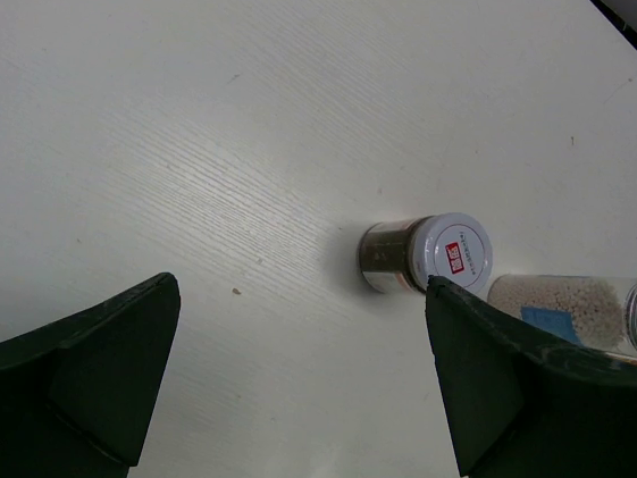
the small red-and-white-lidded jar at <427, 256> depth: 0.299 m
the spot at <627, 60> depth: 0.540 m
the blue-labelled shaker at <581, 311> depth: 0.346 m
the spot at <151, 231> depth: 0.321 m
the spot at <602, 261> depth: 0.505 m
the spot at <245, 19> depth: 0.356 m
